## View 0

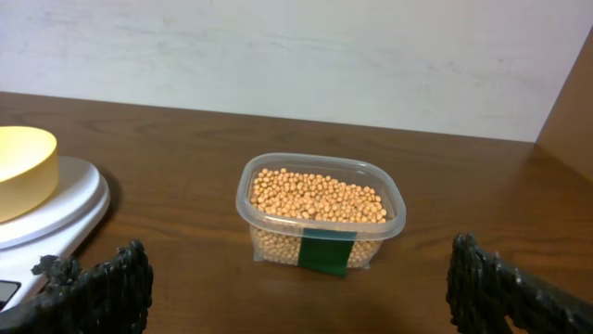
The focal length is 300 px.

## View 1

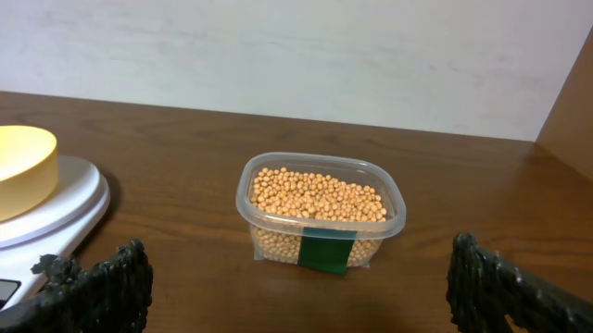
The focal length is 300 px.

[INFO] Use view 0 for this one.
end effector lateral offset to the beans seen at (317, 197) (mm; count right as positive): 24
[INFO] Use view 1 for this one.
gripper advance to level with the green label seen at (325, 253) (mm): 147
